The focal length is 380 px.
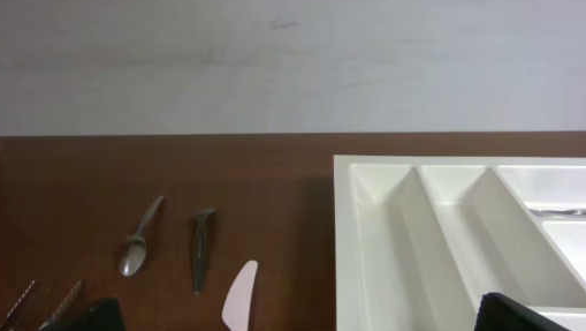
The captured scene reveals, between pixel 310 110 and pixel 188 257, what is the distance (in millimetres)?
327

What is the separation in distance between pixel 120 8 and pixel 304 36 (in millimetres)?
266

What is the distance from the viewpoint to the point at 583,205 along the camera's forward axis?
411 millimetres

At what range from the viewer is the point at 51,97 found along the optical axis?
608 mm

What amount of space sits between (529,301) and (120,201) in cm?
44.1

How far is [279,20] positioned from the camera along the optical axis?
1.791ft

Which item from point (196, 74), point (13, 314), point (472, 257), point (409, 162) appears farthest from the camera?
point (196, 74)

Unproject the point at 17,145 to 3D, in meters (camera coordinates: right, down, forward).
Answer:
(-0.445, -0.031, 0.612)

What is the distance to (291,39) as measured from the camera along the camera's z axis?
0.557 metres

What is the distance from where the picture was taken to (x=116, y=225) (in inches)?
16.23

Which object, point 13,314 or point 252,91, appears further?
point 252,91

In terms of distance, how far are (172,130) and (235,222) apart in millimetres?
282

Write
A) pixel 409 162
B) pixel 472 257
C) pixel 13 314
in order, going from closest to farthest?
pixel 13 314
pixel 472 257
pixel 409 162

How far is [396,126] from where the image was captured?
2.004ft

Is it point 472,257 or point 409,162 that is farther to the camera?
point 409,162

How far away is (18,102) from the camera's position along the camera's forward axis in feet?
2.010

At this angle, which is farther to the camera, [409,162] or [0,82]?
[0,82]

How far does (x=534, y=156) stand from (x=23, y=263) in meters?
0.639

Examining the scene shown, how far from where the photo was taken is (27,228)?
412mm

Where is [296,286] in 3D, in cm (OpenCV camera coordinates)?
(0.3, 10.6, 32.3)

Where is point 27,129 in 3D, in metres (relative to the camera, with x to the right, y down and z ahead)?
(-0.444, -0.059, 0.633)

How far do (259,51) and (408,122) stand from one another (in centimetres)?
26.0

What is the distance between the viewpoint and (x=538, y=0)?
1.714 ft
